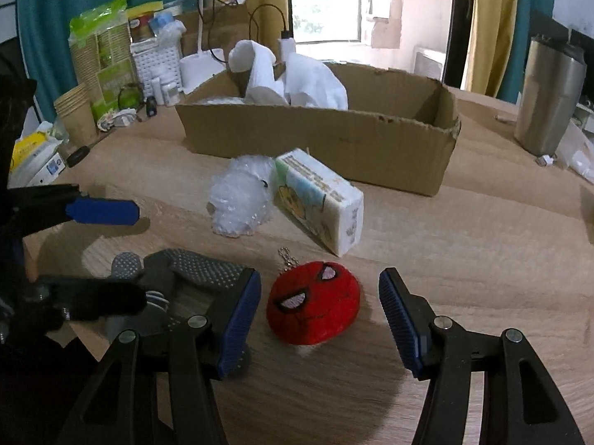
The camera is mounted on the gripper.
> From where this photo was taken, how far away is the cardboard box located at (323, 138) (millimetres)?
189 millimeters
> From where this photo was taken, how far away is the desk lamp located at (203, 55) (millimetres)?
396 millimeters
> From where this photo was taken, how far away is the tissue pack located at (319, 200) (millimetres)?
142 millimeters
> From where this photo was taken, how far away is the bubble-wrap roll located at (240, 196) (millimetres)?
164 millimeters
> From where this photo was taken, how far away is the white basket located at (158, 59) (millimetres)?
368 millimeters
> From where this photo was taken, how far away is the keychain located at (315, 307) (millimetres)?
111 millimeters
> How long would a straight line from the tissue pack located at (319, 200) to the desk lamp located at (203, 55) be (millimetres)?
445 millimeters
